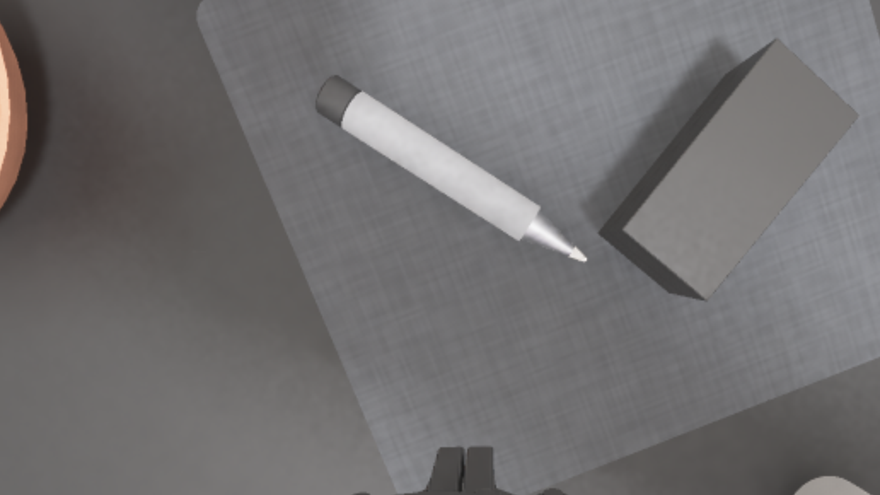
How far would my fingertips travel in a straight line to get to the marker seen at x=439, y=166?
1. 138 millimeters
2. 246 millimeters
1
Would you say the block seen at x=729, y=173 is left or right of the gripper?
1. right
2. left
1
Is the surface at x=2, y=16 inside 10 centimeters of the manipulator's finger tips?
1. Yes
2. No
2
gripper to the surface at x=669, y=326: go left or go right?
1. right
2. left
1
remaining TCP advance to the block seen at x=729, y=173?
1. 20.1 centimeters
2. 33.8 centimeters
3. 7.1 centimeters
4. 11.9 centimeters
3
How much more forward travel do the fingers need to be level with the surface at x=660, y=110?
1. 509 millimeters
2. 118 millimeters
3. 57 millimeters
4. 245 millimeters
2
